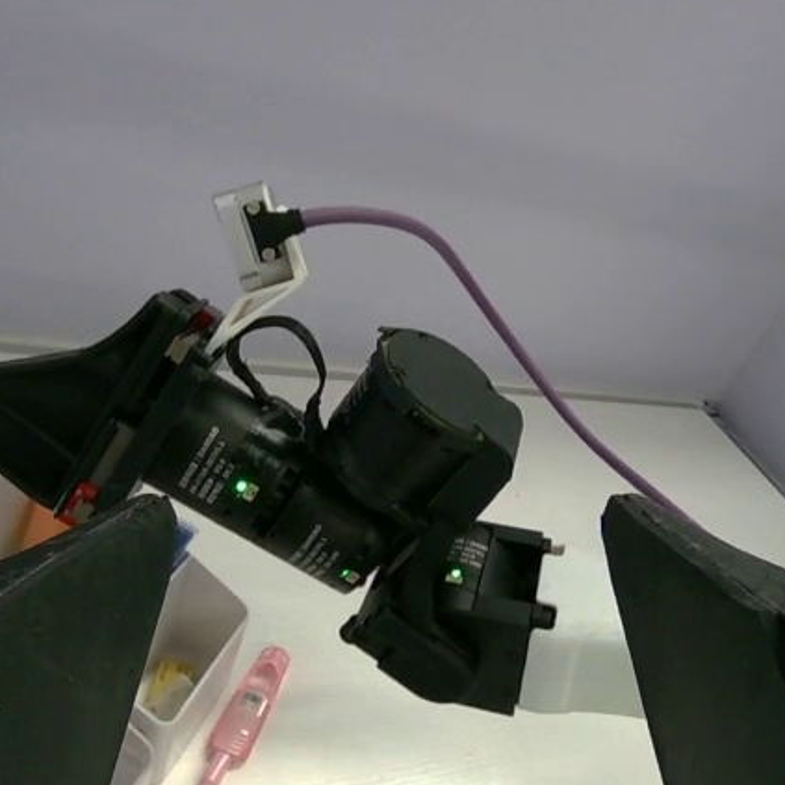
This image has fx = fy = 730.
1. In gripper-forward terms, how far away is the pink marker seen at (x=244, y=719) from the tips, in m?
0.061 m
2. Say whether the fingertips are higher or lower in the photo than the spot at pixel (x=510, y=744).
higher
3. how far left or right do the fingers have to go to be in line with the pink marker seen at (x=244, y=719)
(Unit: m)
0.100 m to the left
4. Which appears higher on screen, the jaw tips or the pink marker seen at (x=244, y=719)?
the jaw tips
